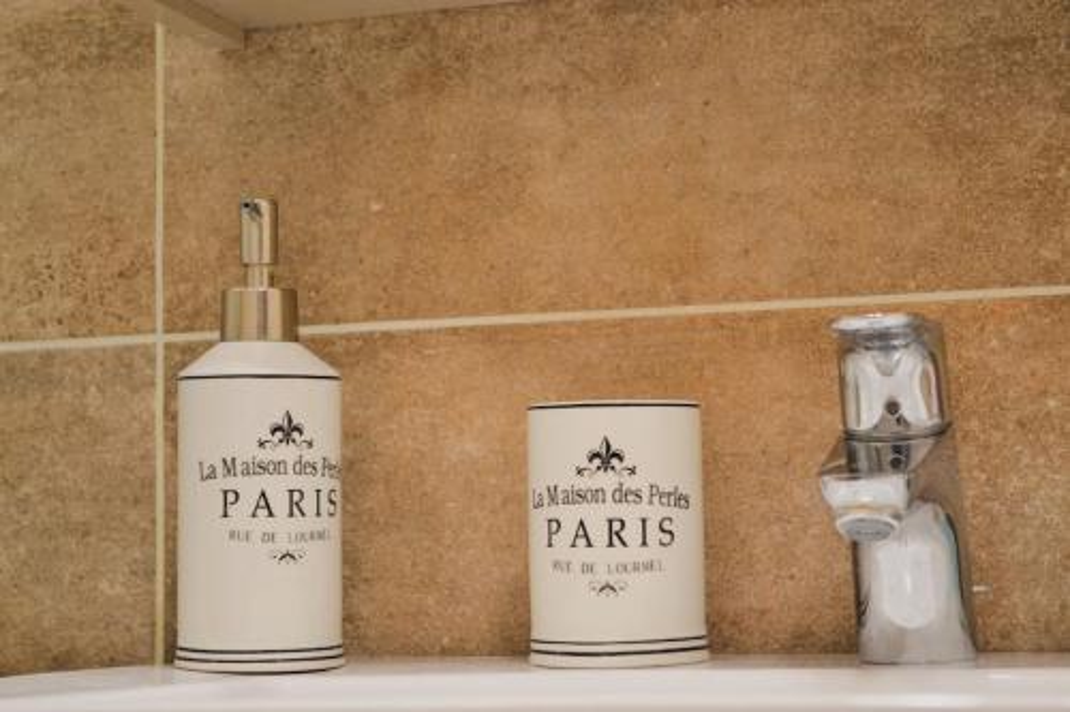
> What's the 3D distance the chrome faucet at (902, 494) to the dispenser nozzle at (260, 287)? Use a full sentence.
A string stretched from the chrome faucet at (902, 494) to the dispenser nozzle at (260, 287) would measure 294 mm.
> Is the chrome faucet less than 600 mm away from where the picture was taken?
Nope
> Distance of the dispenser nozzle at (260, 287) from the lens? Use a full sentence.
Along the camera's viewing axis, the dispenser nozzle at (260, 287) is 1005 mm out.
